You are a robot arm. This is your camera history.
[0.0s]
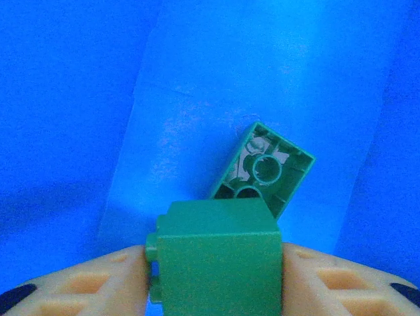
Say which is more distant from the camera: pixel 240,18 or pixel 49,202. pixel 240,18
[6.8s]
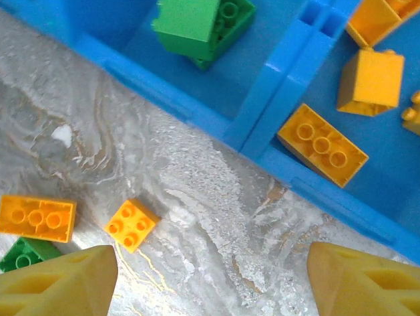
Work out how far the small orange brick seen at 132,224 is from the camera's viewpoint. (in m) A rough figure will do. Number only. 0.21
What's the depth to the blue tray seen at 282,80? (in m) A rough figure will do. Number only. 0.12
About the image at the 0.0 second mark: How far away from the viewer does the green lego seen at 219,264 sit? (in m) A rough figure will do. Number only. 0.08
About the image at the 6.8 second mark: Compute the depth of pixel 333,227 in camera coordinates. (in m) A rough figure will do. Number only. 0.22
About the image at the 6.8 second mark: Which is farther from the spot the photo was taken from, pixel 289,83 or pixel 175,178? pixel 175,178
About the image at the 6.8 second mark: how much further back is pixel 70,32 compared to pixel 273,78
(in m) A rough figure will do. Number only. 0.06
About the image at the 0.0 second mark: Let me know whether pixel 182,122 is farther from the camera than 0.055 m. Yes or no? Yes.
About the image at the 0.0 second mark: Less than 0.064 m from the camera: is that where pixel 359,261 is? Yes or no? No.
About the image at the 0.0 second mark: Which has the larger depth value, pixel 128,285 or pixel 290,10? pixel 290,10
